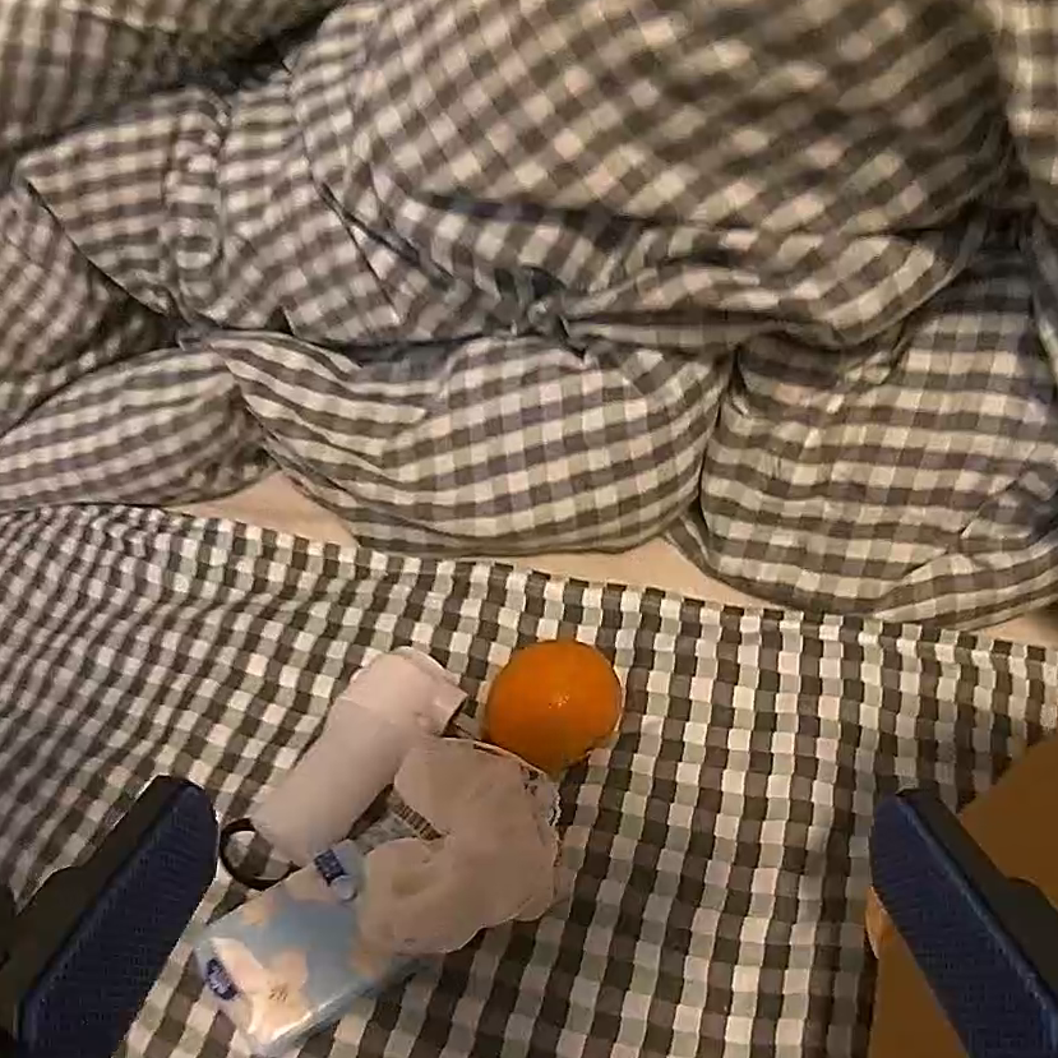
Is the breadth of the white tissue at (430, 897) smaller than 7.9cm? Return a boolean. True
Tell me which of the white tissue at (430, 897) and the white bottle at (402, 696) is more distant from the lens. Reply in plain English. It would be the white bottle.
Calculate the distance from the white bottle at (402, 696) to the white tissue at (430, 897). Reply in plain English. Just about 8.9cm.
